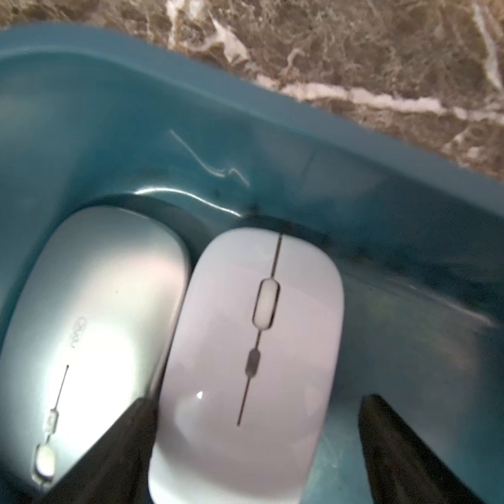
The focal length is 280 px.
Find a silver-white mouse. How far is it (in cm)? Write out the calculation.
Position in the image: (95, 313)
Edges: (7, 330), (160, 376)
Apparent size = sqrt((160 - 7)**2 + (376 - 330)**2) = 160 px
Real size ~ 5.7 cm
Depth = focal length * real size / apparent size = 280 * 5.7 / 160 = 10.0 cm
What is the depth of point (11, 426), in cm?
10.0
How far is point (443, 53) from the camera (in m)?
0.116
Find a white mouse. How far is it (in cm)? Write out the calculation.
Position in the image: (247, 385)
Edges: (168, 358), (330, 391)
Apparent size = sqrt((330 - 168)**2 + (391 - 358)**2) = 165 px
Real size ~ 5.5 cm
Depth = focal length * real size / apparent size = 280 * 5.5 / 165 = 9.3 cm
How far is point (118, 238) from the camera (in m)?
0.104
